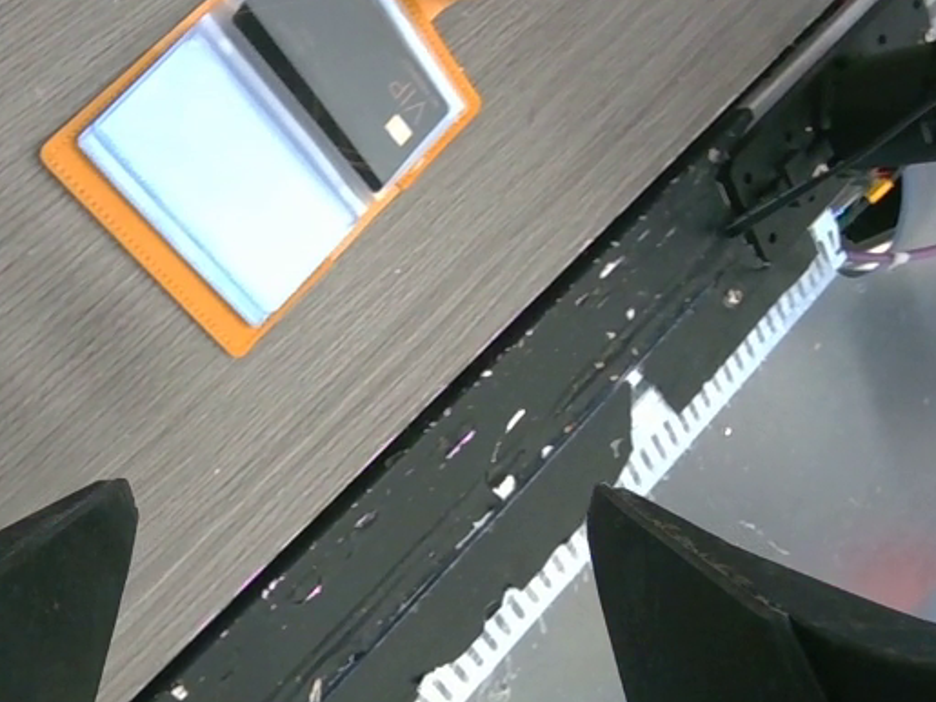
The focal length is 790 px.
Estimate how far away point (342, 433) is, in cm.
34.4
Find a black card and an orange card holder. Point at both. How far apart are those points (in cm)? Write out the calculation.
Black card: pixel (311, 20), depth ≈ 30.2 cm
Orange card holder: pixel (369, 150), depth ≈ 32.0 cm
Gap across the image ≈ 5.0 cm
Depth gap = 32.0 - 30.2 = 1.8 cm
Distance = √(gap across the image² + depth gap²) = √(5.0² + 1.8²) = 5.3 cm
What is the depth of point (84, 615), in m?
0.122
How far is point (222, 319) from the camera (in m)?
0.308
